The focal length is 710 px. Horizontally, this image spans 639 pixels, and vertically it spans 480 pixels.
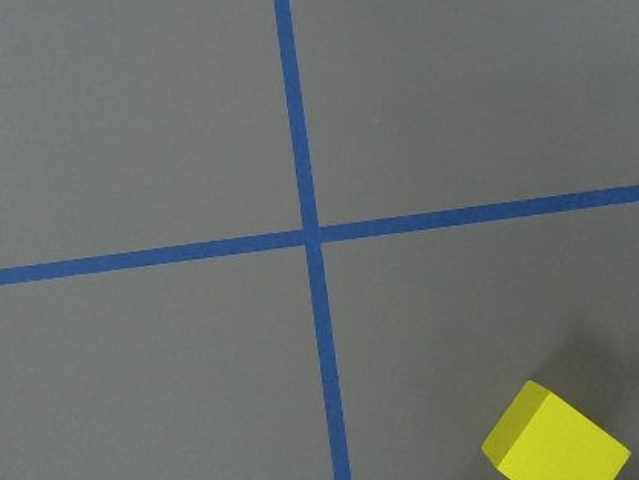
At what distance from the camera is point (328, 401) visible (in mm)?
436

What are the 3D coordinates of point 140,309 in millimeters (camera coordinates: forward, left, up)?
(444, 112, -43)

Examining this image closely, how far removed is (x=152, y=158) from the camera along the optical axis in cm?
44.9

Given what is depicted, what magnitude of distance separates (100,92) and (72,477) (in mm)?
240

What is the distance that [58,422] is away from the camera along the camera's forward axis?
44.3 centimetres

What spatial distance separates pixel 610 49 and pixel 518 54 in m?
0.056

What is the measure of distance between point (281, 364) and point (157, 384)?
0.254ft

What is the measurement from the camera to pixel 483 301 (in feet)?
1.429

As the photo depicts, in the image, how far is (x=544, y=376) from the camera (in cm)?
43.2

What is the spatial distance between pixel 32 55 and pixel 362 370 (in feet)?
0.962

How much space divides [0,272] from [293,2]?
0.255 meters

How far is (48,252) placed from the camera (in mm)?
449

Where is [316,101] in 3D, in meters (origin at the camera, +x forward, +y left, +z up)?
(0.447, 0.002, 0.088)

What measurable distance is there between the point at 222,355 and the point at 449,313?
140 millimetres

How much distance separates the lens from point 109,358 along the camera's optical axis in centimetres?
44.3

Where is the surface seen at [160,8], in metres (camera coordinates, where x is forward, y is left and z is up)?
(0.455, 0.104, 0.151)

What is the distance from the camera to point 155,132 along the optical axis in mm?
450

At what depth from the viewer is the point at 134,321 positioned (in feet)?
1.457
